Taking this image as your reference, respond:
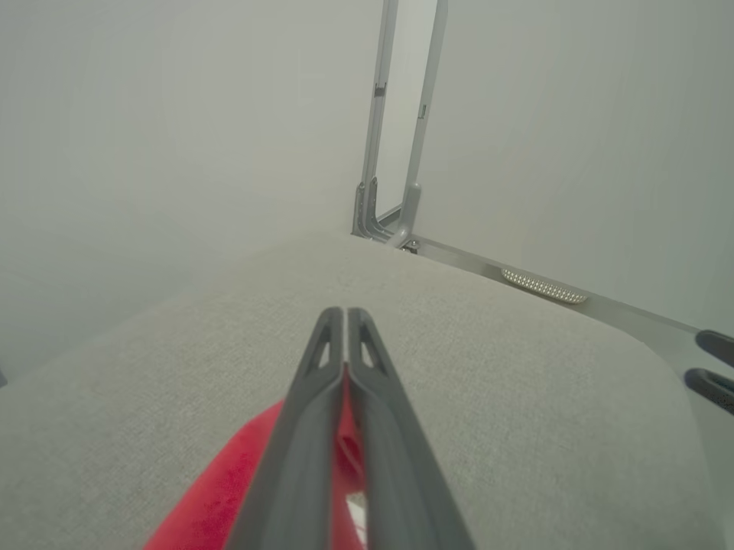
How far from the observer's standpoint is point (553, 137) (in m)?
0.91

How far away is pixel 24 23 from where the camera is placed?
38.1cm

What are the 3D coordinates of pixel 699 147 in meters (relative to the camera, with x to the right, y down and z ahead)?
(0.683, -0.262, 0.783)

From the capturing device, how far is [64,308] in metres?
0.52

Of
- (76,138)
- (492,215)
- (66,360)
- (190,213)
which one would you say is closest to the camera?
(66,360)

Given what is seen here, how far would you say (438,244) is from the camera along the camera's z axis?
3.780ft

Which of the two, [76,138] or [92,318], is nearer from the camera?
[76,138]

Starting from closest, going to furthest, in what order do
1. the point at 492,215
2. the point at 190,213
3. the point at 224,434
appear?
the point at 224,434 → the point at 190,213 → the point at 492,215

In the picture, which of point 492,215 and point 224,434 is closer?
point 224,434

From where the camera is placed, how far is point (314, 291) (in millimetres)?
398

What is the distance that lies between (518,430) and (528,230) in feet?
2.75

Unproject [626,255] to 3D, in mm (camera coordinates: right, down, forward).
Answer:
(625, -46, 923)

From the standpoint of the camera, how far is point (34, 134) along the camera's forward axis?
1.391ft

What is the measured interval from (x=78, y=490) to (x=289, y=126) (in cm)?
74.5

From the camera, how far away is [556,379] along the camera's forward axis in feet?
1.07

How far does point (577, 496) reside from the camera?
23.5cm

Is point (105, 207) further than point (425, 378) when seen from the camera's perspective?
Yes

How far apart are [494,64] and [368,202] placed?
1.602 ft

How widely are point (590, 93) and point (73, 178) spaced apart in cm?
98.3

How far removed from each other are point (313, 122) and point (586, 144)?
62.3 cm

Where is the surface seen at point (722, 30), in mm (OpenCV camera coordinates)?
(662, -456, 702)

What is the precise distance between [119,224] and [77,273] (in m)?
0.09

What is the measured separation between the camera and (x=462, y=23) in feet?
2.99
